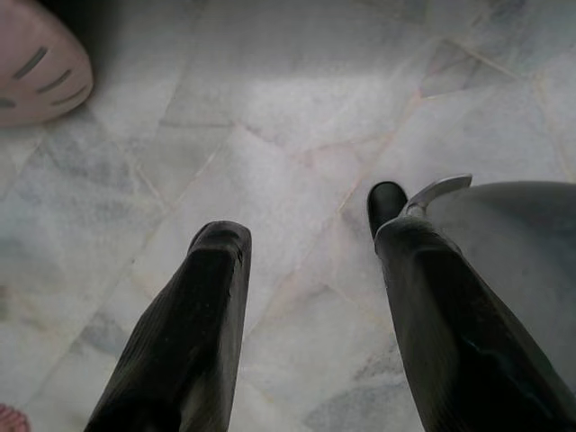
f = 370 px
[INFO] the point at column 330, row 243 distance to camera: 64.2 cm.
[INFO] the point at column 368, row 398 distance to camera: 65.5 cm.
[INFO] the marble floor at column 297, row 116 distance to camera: 63.8 cm.
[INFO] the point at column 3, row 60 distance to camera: 53.3 cm.
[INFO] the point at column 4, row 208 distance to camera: 76.6 cm.
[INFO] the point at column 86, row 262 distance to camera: 73.8 cm.
